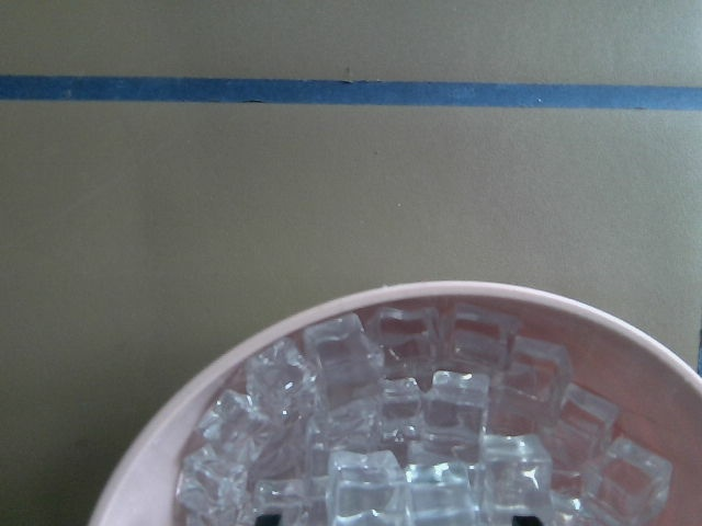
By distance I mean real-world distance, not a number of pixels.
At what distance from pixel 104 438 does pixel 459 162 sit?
0.660 feet

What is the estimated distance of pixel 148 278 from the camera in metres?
0.22

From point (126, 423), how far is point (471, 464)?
0.15m

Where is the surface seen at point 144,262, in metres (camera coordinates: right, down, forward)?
(-0.091, 0.000, 0.221)

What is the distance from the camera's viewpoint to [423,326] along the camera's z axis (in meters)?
0.18

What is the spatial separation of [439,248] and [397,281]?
0.02m

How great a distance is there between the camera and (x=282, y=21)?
8.44 inches

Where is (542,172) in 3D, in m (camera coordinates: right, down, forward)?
(0.085, -0.040, 0.227)

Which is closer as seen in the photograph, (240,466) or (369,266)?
(240,466)

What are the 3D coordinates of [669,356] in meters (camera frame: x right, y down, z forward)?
(0.085, 0.026, 0.135)

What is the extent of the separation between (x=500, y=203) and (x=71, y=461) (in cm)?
22.5

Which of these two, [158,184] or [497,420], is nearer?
[497,420]

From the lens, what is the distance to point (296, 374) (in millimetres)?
174

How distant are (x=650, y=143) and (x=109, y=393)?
0.880 feet

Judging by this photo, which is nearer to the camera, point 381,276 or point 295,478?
point 295,478

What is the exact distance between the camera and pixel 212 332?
0.741ft

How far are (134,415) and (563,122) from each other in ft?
0.76

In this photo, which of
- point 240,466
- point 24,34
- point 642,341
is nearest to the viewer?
point 642,341

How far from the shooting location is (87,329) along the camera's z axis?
223 mm

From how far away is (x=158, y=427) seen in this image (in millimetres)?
128

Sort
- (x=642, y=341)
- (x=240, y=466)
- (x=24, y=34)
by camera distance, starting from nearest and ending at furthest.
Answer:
(x=642, y=341), (x=240, y=466), (x=24, y=34)

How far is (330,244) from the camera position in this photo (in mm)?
225

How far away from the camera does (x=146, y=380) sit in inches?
8.91
